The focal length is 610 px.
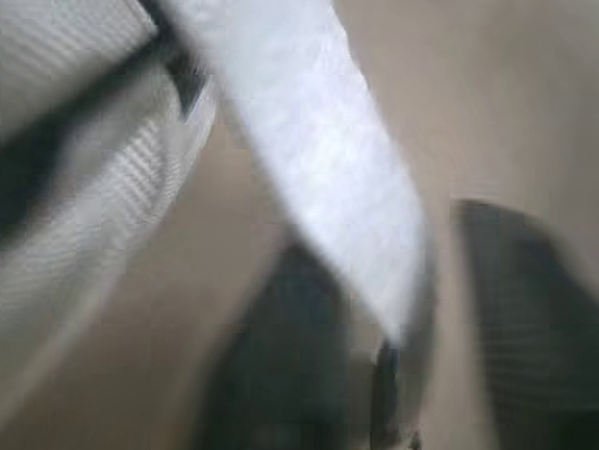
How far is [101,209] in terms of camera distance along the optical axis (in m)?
0.075

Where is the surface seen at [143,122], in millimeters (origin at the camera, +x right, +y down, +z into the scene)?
(-19, -13, 77)

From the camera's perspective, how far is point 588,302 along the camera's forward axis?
0.223 feet

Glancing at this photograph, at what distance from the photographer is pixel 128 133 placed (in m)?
0.075

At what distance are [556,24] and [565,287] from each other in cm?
16.0

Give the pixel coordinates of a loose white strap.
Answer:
(321, 106)

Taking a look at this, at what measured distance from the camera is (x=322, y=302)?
0.069 metres

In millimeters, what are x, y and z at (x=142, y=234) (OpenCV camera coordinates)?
(-20, 1, 80)

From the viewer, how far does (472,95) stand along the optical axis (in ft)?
0.530

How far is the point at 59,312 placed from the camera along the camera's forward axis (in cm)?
7.5

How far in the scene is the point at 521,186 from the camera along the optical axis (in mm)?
151

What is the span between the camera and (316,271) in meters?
0.070
